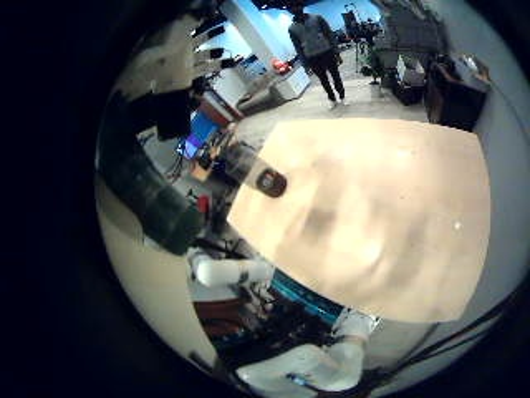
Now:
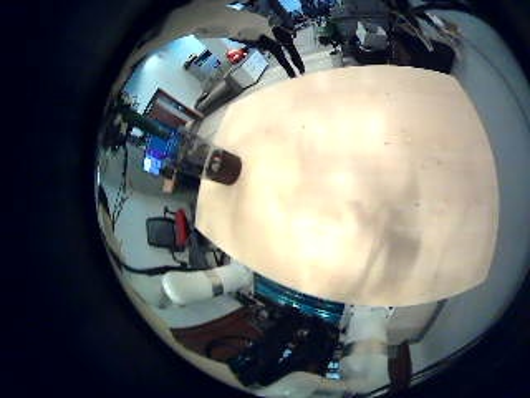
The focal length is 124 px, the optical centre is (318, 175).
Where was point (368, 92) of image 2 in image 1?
[398, 148]
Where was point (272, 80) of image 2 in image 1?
[313, 100]
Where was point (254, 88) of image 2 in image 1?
[296, 104]
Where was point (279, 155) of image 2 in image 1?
[320, 186]
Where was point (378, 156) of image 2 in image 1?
[393, 205]
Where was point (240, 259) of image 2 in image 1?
[269, 257]
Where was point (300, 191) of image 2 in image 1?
[332, 218]
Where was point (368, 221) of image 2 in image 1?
[376, 250]
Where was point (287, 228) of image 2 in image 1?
[316, 242]
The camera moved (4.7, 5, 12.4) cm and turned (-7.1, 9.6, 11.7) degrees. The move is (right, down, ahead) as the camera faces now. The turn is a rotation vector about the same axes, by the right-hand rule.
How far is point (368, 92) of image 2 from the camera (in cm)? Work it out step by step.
In image 1: (398, 148)
Lens distortion: too large to triangulate
Depth by eye ≈ 32.9 cm
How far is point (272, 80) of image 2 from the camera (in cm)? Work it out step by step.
In image 1: (313, 100)
Lens distortion: too large to triangulate
Depth by eye ≈ 188.2 cm
